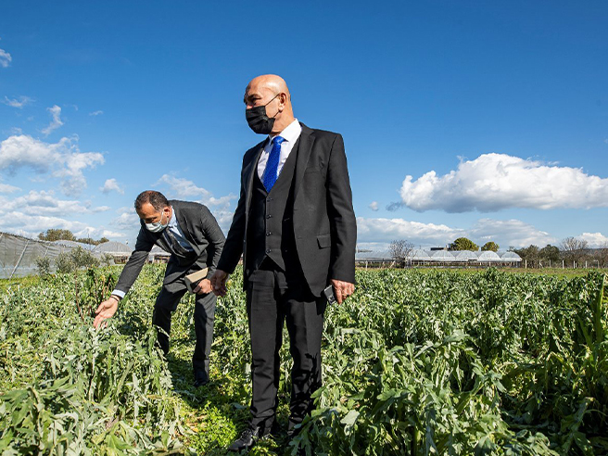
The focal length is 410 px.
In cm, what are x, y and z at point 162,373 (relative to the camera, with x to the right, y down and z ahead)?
(-100, 104, 285)

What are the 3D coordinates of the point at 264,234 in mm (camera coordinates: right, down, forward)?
(-251, 46, 2587)

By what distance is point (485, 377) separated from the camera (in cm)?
186

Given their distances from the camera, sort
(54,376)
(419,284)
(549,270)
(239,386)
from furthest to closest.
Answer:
(549,270) > (419,284) > (239,386) > (54,376)

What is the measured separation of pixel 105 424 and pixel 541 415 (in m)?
2.87

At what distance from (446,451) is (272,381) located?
3.97ft

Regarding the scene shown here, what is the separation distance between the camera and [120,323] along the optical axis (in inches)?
155

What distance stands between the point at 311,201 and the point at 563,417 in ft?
7.25

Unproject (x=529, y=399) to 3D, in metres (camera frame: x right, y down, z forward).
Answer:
(1.57, 1.19, 2.74)

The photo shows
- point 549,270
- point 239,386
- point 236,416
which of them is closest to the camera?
point 236,416

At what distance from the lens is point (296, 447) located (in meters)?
1.79

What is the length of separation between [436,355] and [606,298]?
248cm

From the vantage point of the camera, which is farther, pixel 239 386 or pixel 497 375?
pixel 239 386

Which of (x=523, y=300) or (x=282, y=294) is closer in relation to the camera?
(x=282, y=294)

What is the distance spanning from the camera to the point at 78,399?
201 centimetres

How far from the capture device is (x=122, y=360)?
8.54 feet

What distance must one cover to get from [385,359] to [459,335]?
437 millimetres

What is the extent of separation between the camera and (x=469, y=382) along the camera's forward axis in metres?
3.31

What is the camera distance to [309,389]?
2.50 meters

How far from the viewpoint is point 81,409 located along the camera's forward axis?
6.17 feet

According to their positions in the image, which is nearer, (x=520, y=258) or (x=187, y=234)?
(x=187, y=234)

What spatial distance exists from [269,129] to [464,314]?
3056 mm

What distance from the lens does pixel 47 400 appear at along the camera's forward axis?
198 cm
